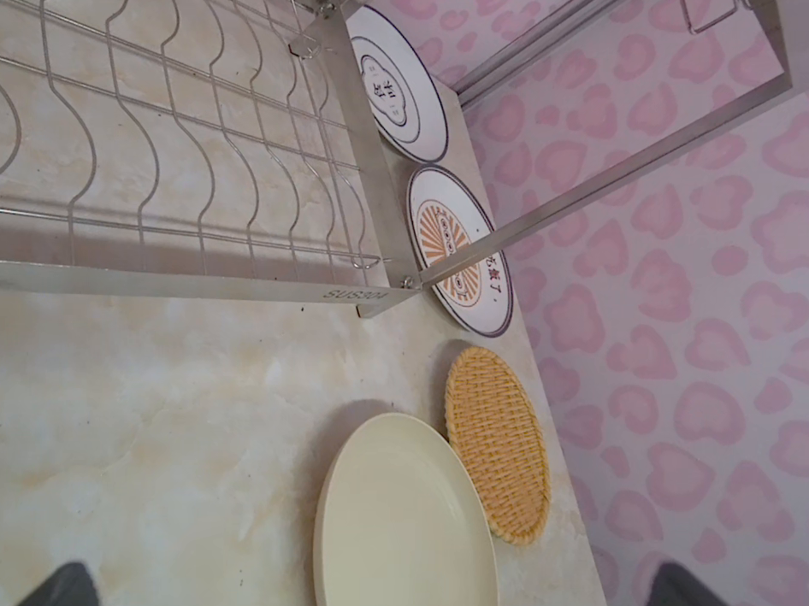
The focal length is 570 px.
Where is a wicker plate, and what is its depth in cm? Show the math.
Location: (493, 425)
Opposite edges: (459, 357), (541, 531)
Size in pixels = sqrt((541 - 459)^2 + (531 - 357)^2) = 192 px
Physical size: about 17.9 cm
Distance = focal length * physical size / size in pixels = 570 * 17.9 / 192 = 53.1 cm
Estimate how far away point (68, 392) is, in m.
0.293
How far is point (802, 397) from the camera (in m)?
0.619
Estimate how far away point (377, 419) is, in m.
0.429
